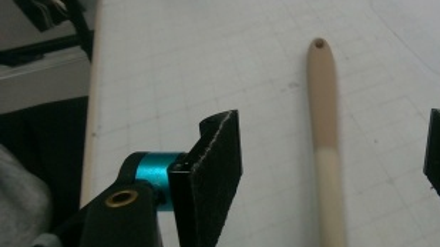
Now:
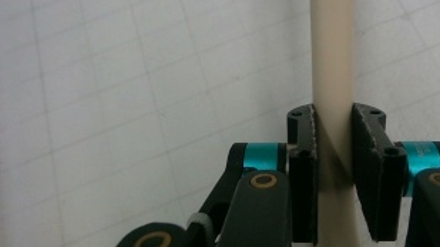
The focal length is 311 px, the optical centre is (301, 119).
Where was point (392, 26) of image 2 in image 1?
[381, 188]
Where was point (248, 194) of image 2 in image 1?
on the gripper
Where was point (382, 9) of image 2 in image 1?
[373, 175]
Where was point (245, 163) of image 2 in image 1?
on the gripper
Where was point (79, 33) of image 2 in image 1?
hidden
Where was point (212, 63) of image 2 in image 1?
[254, 213]
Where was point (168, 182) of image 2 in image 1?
out of view
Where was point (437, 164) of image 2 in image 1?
on the gripper
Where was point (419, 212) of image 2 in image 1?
on the gripper
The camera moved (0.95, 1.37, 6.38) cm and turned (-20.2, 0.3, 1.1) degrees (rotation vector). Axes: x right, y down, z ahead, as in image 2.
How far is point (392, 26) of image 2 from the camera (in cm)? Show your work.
In image 1: (381, 188)
Lens distortion: small
Without the rotation = (381, 188) rotated by (20.2, -0.3, -1.1) degrees = (378, 75)
Disparity in y = 75 - 26 = 49 px
Pixels from centre = 75 - 119 = -44 px
Depth = (focal length · move down - pixels from centre · move ahead) / disparity = (311 · 1.37 - (-44) · 6.38) / 49 = (426.07 - (-280.72)) / 49 = 706.79 / 49 = 14.4 cm
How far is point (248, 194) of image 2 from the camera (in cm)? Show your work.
In image 1: it moves with the camera, so can't triangulate
Estimated depth ≈ 6.2 cm
